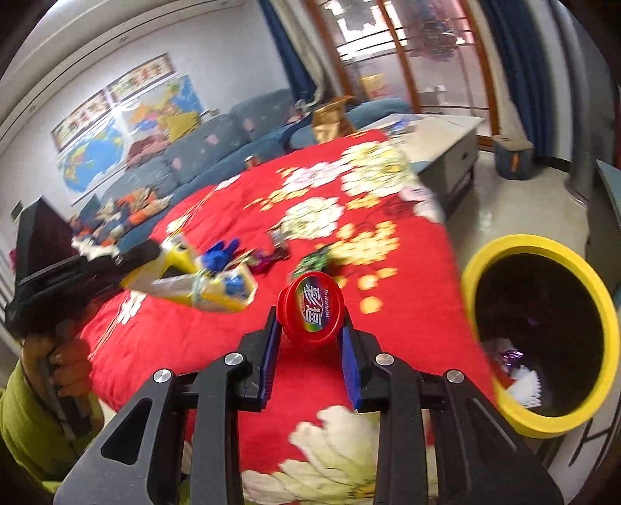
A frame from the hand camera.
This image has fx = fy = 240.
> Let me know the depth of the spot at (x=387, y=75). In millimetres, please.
Somewhere near 1849mm.
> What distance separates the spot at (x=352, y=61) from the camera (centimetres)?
Roughly 195.9cm from the viewpoint.
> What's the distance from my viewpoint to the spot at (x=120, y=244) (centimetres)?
That's 155.7cm.
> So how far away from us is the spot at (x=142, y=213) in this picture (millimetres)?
The depth is 1628mm.
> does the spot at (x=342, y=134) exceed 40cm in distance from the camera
Yep.
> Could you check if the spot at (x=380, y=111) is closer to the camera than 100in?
Yep.
